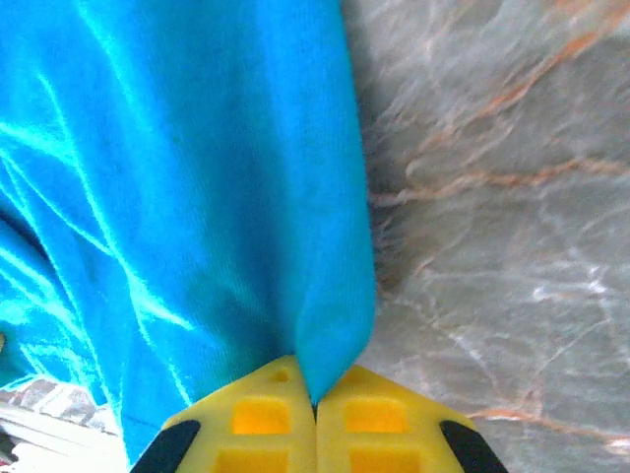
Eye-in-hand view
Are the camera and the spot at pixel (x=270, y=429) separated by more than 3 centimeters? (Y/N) Y
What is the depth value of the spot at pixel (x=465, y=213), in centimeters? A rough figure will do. 7 centimeters
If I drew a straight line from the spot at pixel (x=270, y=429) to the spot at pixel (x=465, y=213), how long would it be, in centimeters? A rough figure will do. 5 centimeters
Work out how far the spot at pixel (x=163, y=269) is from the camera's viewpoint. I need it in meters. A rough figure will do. 0.09 meters
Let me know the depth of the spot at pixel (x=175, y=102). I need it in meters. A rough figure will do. 0.07 meters
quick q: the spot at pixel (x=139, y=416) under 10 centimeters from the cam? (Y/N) N
